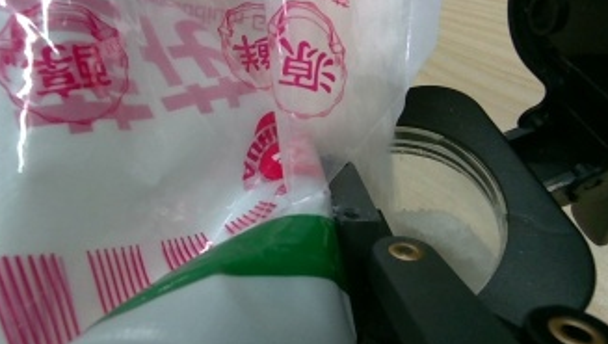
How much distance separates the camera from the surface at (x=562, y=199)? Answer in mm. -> About 99 mm.
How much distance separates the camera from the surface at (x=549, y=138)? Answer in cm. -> About 10.4 cm.
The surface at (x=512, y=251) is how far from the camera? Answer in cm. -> About 9.0 cm.
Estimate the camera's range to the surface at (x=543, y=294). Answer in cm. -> About 8.4 cm.
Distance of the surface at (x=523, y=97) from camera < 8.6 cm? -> No.
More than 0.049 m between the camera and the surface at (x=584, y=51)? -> Yes.
